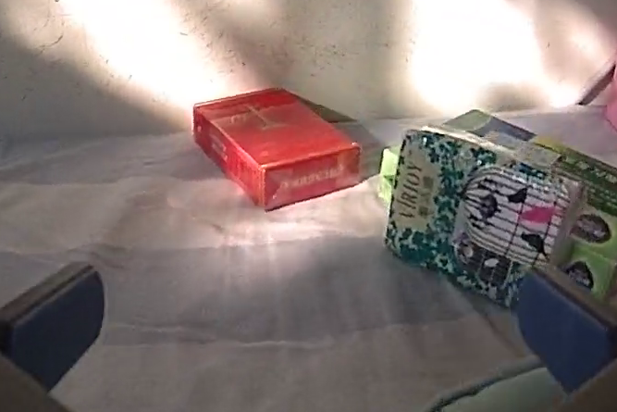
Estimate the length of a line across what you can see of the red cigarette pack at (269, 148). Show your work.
Actual span ~ 6.8 cm
Endpoints: (214, 162), (341, 130)
Span in the image = sqrt((341 - 214)**2 + (162 - 130)**2) = 131 px
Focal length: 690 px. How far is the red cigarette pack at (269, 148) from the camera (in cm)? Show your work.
Distance = focal length * actual span / span in the image = 690 * 6.8 / 131 = 35.8 cm
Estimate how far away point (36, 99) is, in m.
0.382
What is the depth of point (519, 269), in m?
0.255
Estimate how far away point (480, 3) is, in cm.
41.5
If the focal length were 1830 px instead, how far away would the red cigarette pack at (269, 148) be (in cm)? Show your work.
Distance = focal length * actual span / span in the image = 1830 * 6.8 / 131 = 95.0 cm
